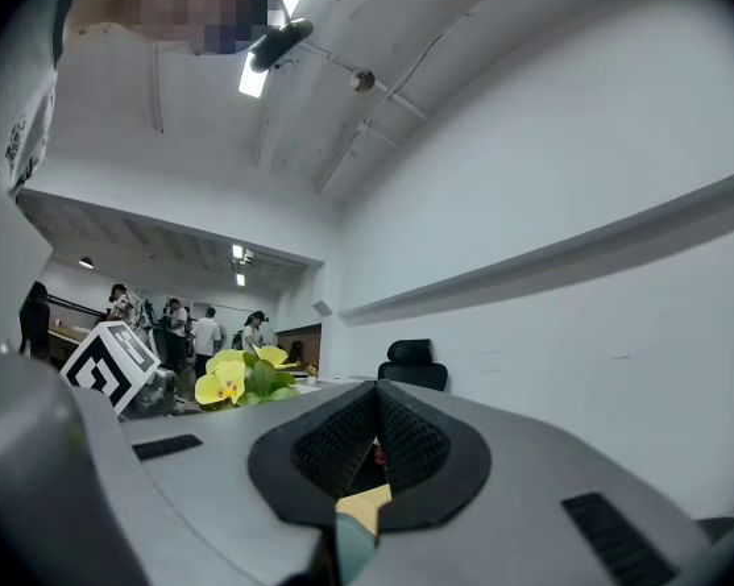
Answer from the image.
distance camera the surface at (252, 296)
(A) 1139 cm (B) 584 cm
B
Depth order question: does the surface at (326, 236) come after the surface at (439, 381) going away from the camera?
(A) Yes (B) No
A
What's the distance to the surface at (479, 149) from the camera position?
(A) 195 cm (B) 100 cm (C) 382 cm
B
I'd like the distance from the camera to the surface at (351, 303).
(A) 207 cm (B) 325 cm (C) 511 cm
A
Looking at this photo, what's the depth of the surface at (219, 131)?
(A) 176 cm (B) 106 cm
A
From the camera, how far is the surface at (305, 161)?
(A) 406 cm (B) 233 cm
B
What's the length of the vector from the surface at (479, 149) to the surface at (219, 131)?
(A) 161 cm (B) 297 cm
B
